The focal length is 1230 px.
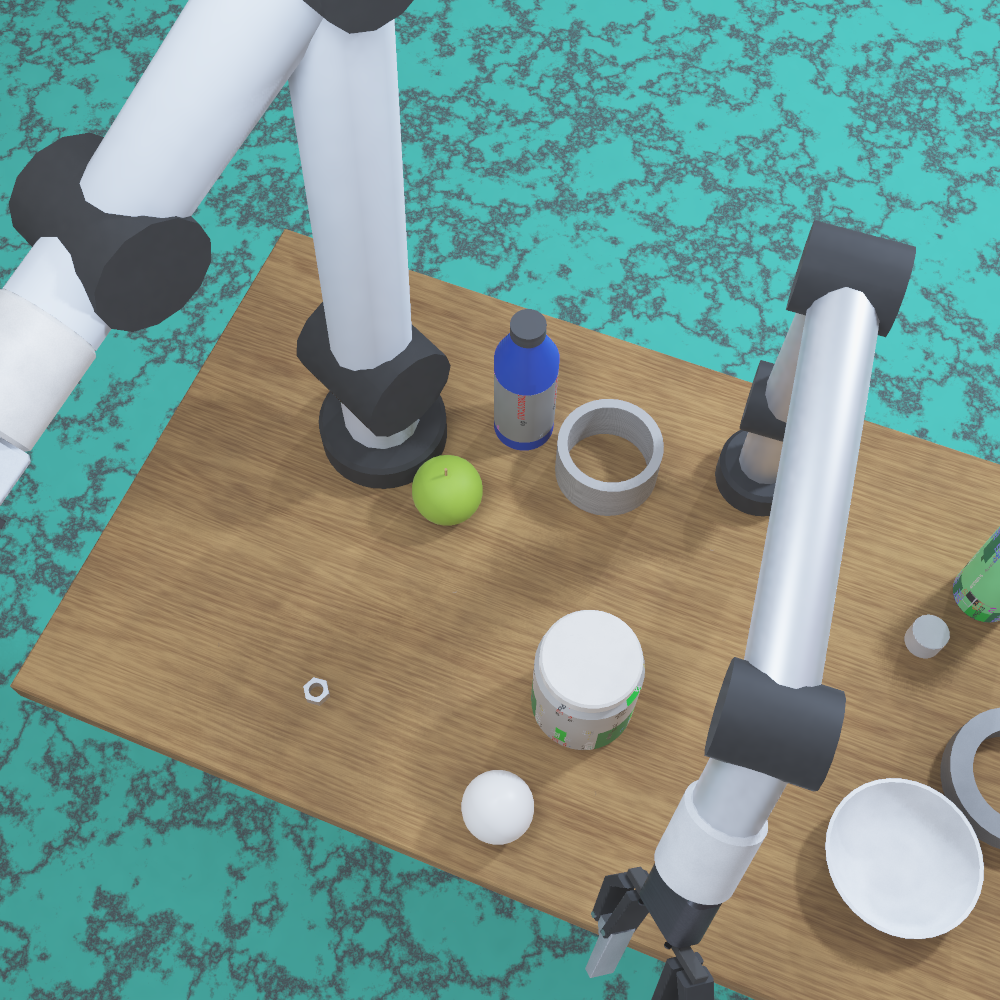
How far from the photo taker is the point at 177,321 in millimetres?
2318

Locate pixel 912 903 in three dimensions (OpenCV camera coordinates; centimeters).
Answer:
(31.9, 31.2, 94.8)

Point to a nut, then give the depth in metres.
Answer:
[313,684], 1.021 metres

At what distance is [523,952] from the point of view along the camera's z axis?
1.82 metres

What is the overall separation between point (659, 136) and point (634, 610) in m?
1.71

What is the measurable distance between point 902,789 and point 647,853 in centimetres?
20.8

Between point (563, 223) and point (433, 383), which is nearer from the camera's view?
point (433, 383)

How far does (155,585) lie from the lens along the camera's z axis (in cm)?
106.8

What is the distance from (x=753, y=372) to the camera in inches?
89.56

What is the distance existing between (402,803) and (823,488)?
0.45 metres

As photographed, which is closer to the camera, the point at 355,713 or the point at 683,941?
the point at 683,941

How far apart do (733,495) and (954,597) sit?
0.683 feet

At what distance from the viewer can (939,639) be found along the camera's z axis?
102.5 cm

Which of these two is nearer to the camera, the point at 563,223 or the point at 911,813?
the point at 911,813

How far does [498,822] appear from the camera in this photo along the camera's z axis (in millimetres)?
928

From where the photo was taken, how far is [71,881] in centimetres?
185.8

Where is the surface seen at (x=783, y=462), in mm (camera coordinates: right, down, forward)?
(171, -23, 741)

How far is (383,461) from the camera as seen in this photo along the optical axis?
108.5 cm

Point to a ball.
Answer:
(497, 807)
